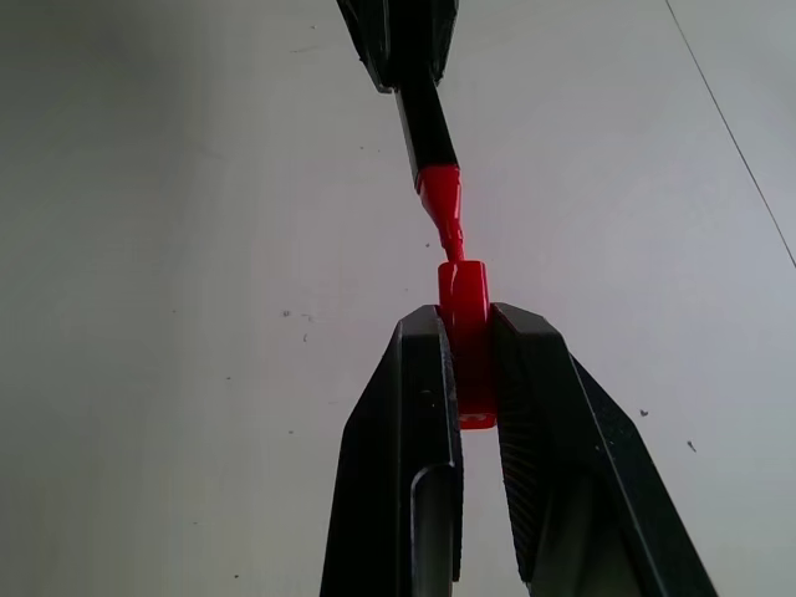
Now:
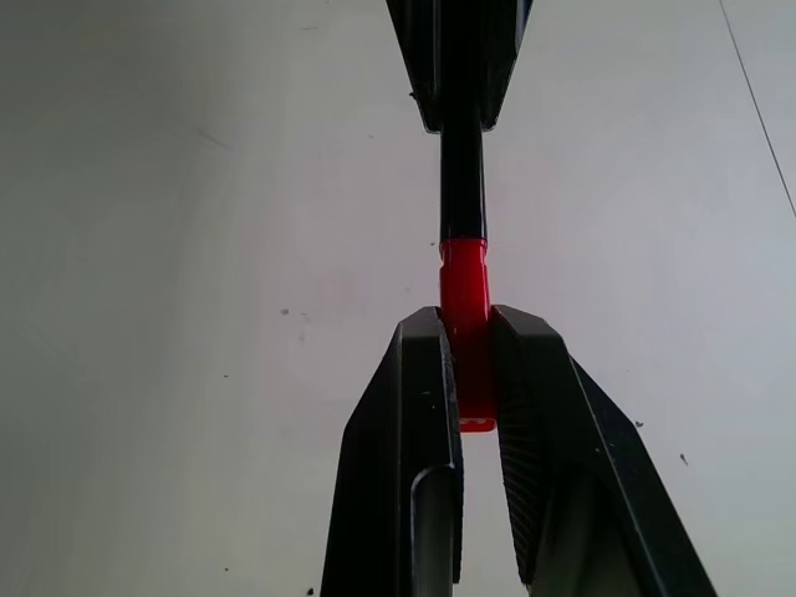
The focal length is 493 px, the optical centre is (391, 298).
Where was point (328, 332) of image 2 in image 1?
[307, 318]
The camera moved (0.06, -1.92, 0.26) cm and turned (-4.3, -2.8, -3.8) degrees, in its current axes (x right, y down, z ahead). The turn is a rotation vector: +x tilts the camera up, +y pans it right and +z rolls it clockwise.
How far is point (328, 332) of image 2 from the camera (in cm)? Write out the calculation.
Same point in image 1: (307, 318)
Lens distortion: small
With the camera's turn undone = (307, 318) rotated by (4.3, 2.8, 3.8) degrees = (332, 276)
Shift in y = 276 − 332 = -56 px
Pixels from centre = 276 − 298 = -22 px
Depth = (focal length × move down − pixels from centre × move ahead) / shift = (493 × (-1.92) − (-22) × 0.26) / (-56) = (-946.56 − (-5.72)) / (-56) = -940.84 / (-56) = 16.8 cm
